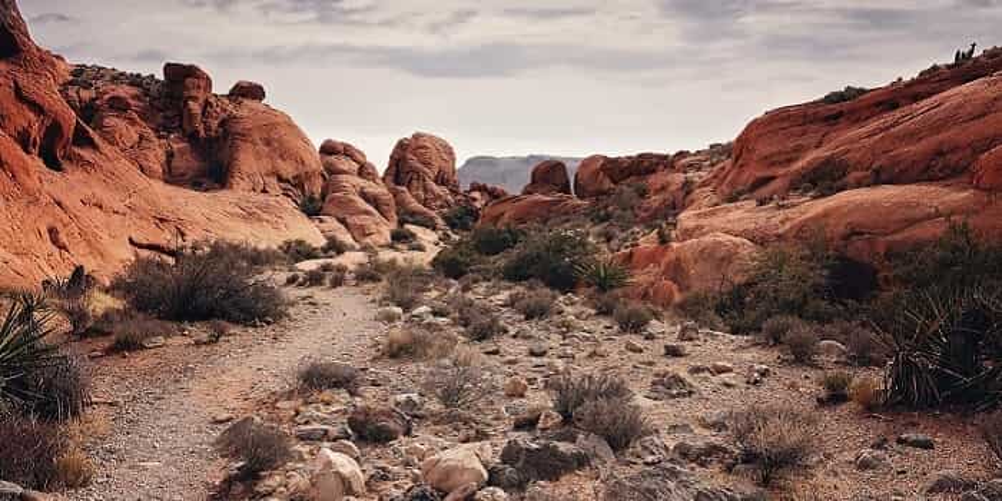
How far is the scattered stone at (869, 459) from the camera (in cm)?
539.1
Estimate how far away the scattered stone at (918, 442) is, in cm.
569.5
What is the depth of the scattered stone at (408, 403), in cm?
722.3
